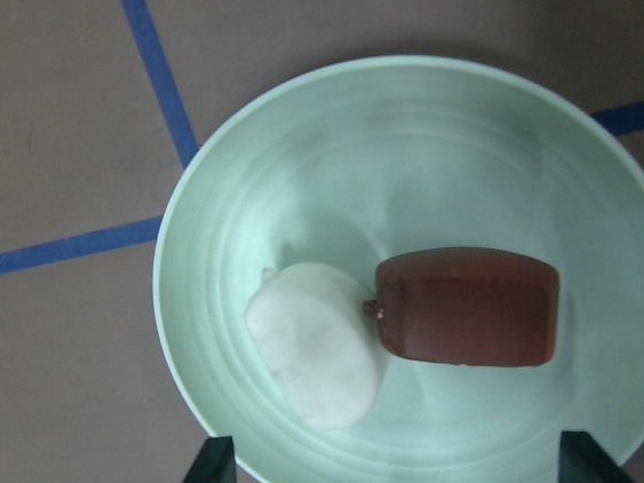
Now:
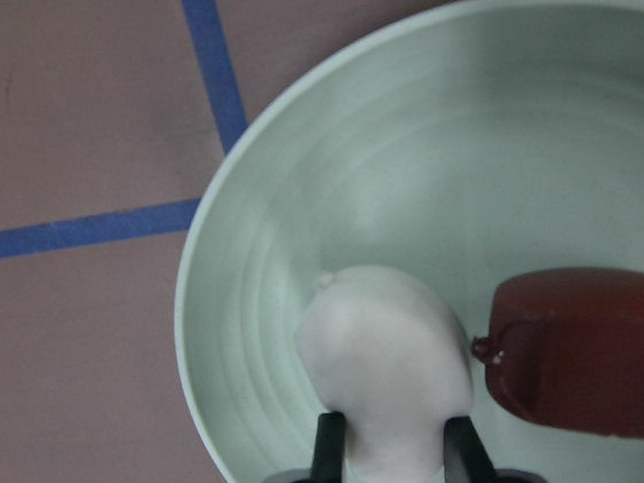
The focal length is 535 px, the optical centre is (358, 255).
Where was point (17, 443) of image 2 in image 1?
[49, 418]
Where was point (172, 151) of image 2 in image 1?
[149, 180]
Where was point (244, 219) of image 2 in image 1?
[201, 226]
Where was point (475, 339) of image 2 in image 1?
[364, 302]
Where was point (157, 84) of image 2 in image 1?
[135, 132]
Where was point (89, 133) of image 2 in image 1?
[89, 170]
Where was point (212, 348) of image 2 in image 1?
[186, 325]
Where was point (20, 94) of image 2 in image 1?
[38, 145]
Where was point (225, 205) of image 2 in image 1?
[185, 216]
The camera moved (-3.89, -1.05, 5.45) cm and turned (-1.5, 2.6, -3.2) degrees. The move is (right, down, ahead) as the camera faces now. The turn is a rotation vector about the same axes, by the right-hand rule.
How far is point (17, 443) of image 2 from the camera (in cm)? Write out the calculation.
Same point in image 1: (49, 418)
Lens distortion: small
With the camera's turn undone = (49, 418) rotated by (1.5, -2.6, 3.2) degrees = (10, 389)
Shift in y = 389 - 443 = -54 px
Pixels from centre = 389 - 255 = 134 px
Depth = (focal length * move down - pixels from centre * move ahead) / shift = (535 * (-1.05) - 134 * 5.45) / (-54) = (-561.75 - 730.3) / (-54) = -1292.05 / (-54) = 23.9 cm
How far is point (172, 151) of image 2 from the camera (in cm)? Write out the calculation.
Same point in image 1: (149, 180)
Lens distortion: small
With the camera's turn undone = (149, 180) rotated by (1.5, -2.6, 3.2) degrees = (125, 152)
Shift in x = 125 - 172 = -47 px
Pixels from centre = 125 - 358 = -233 px
Depth = (focal length * move right - pixels from centre * move ahead) / shift = (535 * (-3.89) - (-233) * 5.45) / (-47) = (-2081.15 - (-1269.85)) / (-47) = -811.3 / (-47) = 17.3 cm
